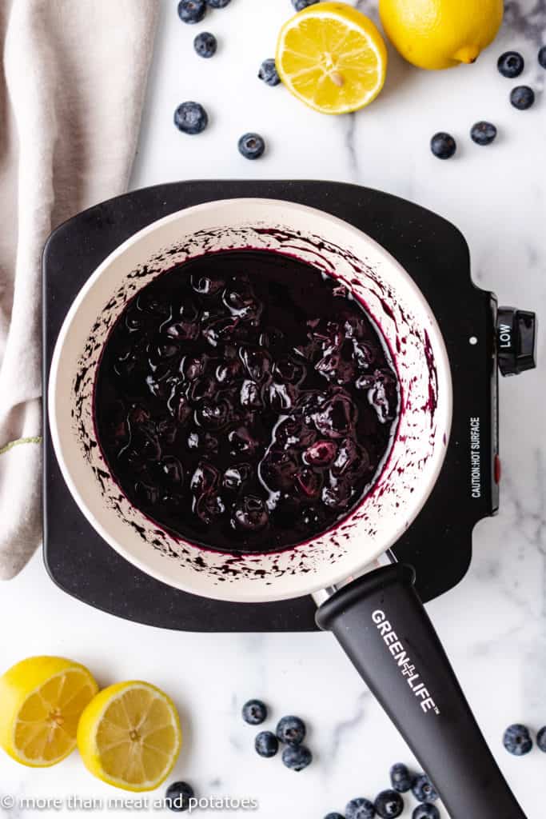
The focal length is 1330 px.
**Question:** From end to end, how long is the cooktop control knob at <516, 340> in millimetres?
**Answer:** 33 mm.

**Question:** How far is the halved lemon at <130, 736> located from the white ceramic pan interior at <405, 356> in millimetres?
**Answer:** It comes to 270 mm.

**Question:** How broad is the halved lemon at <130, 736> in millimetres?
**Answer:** 57 mm wide.

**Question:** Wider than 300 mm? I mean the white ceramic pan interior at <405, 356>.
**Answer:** No

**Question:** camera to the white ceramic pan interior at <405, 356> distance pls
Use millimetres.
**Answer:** 631 mm.

